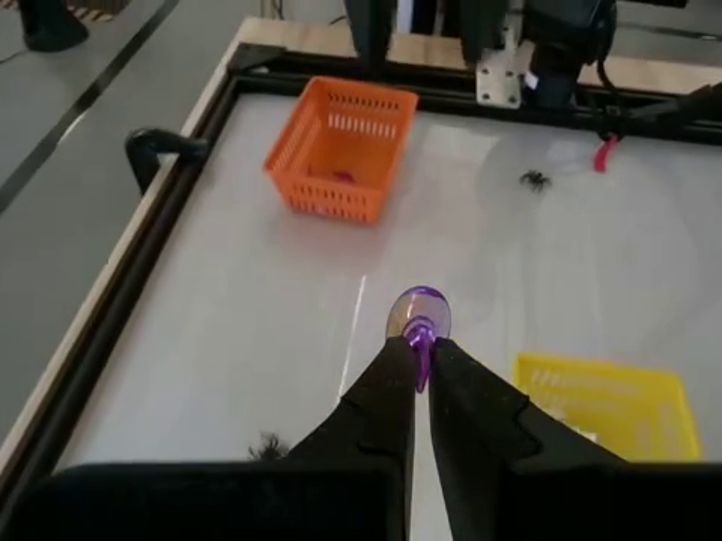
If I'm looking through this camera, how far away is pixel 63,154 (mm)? 1766 mm
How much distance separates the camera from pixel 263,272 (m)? 0.423 m
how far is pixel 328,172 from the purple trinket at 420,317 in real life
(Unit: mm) 399 mm
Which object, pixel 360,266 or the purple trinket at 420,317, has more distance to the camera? pixel 360,266
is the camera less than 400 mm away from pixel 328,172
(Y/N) N
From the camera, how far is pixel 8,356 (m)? 1.287 m
